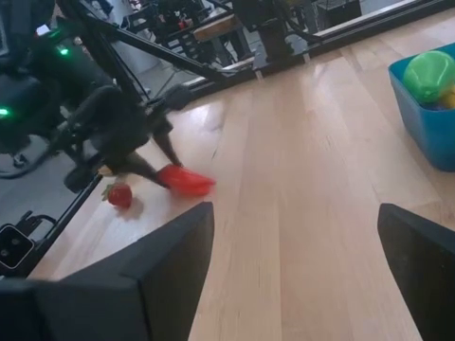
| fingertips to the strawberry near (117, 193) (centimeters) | 38.3 |
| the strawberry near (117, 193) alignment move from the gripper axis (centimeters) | left by 22.3, down by 12.3 |
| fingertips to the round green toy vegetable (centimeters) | 25.5 |
